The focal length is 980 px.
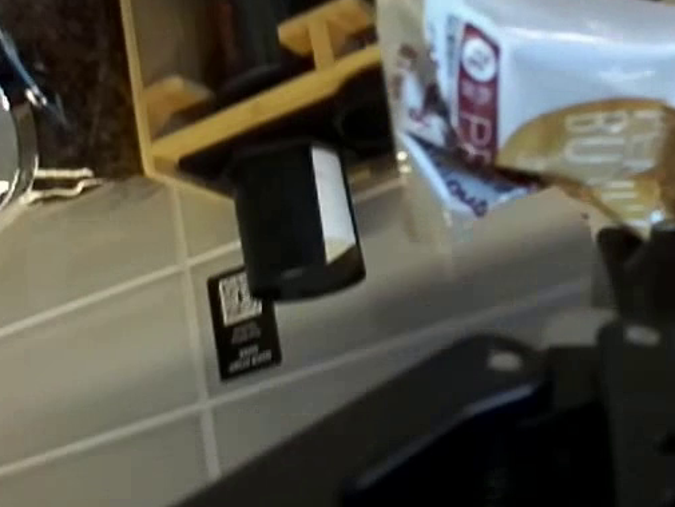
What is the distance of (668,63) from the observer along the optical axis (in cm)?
13.9

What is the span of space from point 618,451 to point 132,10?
0.56m

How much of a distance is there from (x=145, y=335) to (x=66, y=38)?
228mm

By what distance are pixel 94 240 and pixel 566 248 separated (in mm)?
370

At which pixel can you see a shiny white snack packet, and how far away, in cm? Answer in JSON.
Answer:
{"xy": [618, 88], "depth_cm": 14.2}

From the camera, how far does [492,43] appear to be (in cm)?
14.1

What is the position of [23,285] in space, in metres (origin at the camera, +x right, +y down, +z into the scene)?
(-0.239, 0.023, 0.795)

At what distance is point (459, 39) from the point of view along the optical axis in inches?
5.55

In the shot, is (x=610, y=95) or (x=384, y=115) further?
(x=384, y=115)

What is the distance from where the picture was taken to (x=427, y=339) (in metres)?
0.62

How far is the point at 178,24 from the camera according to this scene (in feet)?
2.07

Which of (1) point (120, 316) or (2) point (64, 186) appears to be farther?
(1) point (120, 316)

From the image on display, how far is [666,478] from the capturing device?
0.298 feet

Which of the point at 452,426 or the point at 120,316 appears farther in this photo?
the point at 120,316

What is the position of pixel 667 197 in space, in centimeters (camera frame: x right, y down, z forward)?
(5.2, -0.9, 15.0)

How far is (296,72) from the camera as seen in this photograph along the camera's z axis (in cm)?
55.8

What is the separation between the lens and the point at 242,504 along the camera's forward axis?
98mm
